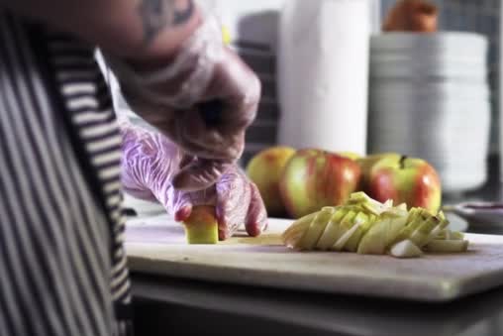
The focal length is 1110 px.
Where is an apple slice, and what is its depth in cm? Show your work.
Pixel: (316, 228)
Opposite edges: (302, 249), (331, 207)
Apparent size = √((331 - 302)² + (249 - 207)²) = 51 px
Real size ≈ 4.7 cm
Depth = focal length × real size / apparent size = 1110 × 4.7 / 51 = 102.3 cm
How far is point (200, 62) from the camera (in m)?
0.736
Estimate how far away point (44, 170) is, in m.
0.706
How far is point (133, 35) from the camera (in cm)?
70.6
